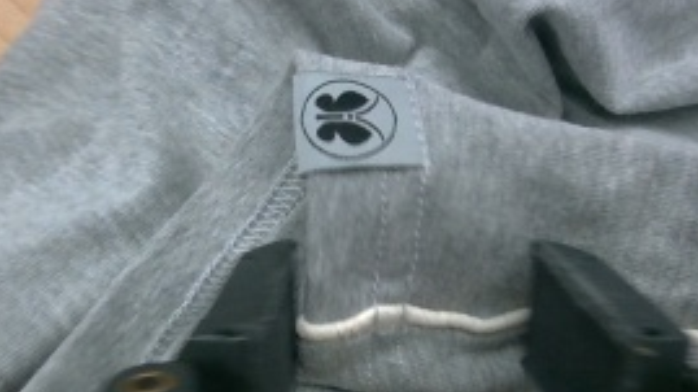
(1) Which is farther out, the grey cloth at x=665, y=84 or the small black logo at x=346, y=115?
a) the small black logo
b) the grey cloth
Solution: b)
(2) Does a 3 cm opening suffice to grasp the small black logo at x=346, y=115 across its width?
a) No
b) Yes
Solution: b)
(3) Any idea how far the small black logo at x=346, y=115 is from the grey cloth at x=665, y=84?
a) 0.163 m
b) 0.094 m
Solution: b)
